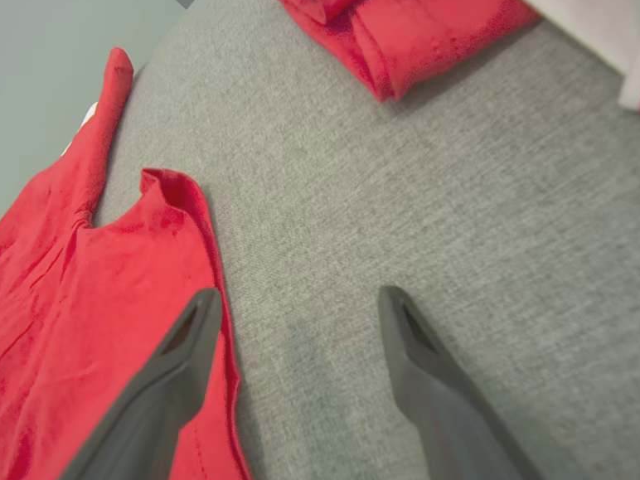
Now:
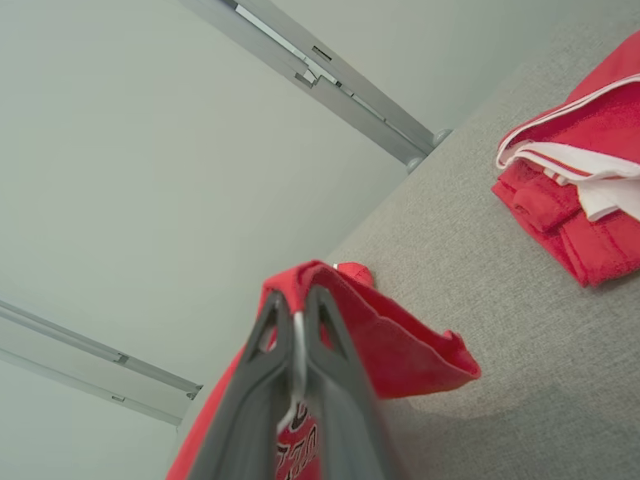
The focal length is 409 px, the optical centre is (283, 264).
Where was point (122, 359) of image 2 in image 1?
out of view
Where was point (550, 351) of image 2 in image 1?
[327, 219]
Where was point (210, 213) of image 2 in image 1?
out of view
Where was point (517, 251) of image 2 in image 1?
[294, 70]
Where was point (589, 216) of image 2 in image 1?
out of view
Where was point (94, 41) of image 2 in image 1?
out of view
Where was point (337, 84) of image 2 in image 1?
out of view
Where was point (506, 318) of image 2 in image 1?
[270, 176]
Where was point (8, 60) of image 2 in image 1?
out of view
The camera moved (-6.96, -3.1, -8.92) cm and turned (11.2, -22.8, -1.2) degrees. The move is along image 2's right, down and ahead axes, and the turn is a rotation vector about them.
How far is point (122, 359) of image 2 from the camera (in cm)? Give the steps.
Match in image 1: out of view, so can't triangulate
Estimated depth ≈ 112.4 cm
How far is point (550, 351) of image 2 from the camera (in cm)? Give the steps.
Match in image 1: (327, 219)
Lens distortion: small
With the camera's turn undone = (327, 219) rotated by (-11.2, 22.8, 1.2) degrees = (510, 303)
Parallax in y = 303 - 351 = -48 px
Pixels from centre = 303 - 264 = 39 px
Depth = (focal length * move down - pixels from centre * move ahead) / parallax = (409 * (-3.1) - 39 * (-8.92)) / (-48) = (-1267.9 - (-347.88)) / (-48) = -920.02 / (-48) = 19.2 cm
